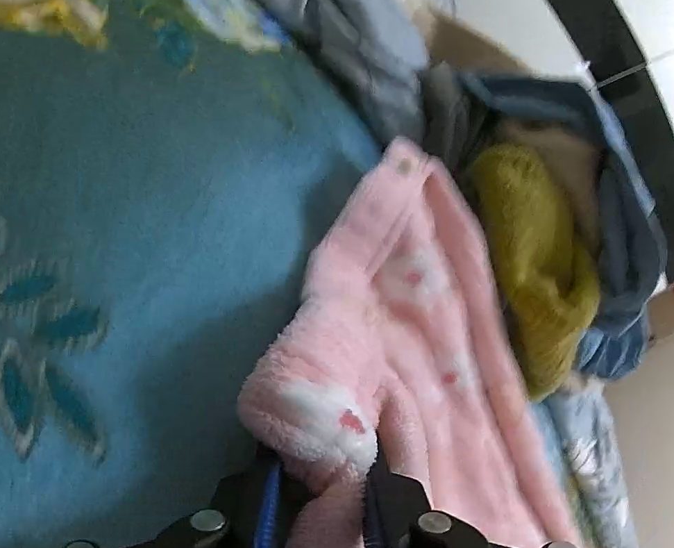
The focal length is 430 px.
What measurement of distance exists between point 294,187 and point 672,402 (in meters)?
3.09

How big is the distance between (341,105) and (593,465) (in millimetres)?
666

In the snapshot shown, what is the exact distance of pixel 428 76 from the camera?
38.4 centimetres

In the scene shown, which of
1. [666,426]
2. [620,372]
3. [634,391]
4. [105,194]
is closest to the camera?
[105,194]

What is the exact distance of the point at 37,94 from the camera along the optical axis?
122mm

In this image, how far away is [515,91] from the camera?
40.5cm

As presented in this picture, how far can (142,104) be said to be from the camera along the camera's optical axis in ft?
0.55

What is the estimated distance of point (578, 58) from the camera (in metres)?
1.33

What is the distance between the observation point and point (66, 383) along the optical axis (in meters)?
0.09

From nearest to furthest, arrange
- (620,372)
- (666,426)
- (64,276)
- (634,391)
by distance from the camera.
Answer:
(64,276) < (620,372) < (666,426) < (634,391)

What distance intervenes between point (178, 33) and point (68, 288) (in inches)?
7.58

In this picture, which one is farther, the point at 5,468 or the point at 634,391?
the point at 634,391

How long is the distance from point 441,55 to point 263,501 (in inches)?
20.34

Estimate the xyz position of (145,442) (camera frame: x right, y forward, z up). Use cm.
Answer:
(-5.3, 10.3, -4.5)

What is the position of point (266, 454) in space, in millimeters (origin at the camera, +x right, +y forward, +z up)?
(-18, 104, -47)

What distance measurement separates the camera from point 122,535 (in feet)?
0.27

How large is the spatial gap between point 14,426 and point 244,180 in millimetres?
155

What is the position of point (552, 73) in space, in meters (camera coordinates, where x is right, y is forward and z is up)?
(0.844, 1.394, 0.809)

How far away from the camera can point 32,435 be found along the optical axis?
0.254 feet

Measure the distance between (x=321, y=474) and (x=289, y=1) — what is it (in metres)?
0.40

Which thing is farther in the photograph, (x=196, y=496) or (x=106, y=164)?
(x=106, y=164)

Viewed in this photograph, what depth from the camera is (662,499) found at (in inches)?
67.25

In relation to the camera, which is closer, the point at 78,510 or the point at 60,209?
the point at 78,510
